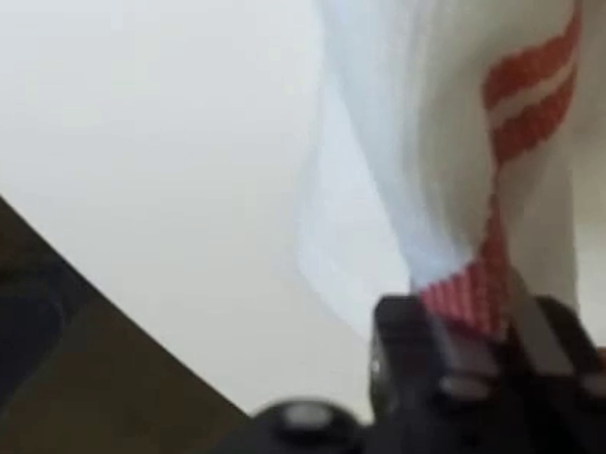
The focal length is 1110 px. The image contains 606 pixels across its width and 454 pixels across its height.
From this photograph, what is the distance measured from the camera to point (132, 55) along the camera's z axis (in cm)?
27.2

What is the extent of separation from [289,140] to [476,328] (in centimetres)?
13.2

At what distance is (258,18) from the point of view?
253mm

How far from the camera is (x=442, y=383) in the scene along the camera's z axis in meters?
0.131

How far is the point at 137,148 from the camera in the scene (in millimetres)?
293

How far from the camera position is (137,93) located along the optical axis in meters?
0.280

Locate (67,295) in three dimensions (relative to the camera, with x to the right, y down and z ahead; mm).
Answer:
(-290, 84, 1361)

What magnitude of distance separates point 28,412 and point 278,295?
5.576 ft

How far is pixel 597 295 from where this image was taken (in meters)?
0.275

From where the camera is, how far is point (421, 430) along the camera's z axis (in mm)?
123

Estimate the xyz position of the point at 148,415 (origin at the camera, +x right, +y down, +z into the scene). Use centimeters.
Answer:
(-25.1, 30.5, 179.4)

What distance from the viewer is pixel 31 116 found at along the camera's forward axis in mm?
297

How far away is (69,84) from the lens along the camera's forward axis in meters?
0.286

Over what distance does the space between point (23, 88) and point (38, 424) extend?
1.727 m

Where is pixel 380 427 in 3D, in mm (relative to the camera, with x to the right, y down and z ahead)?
(9, 24, 133)
